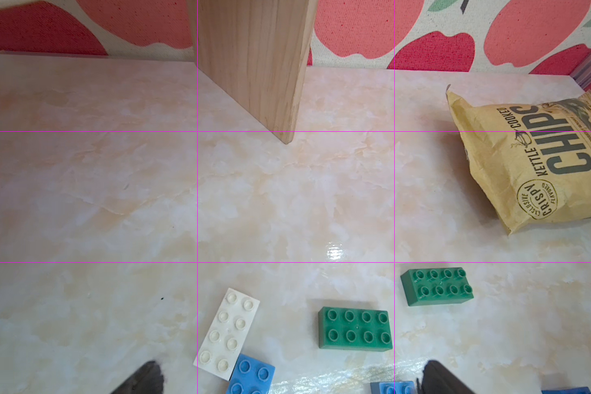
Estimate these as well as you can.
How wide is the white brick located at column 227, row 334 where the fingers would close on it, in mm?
32 millimetres
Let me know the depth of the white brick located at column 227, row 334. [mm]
230 millimetres
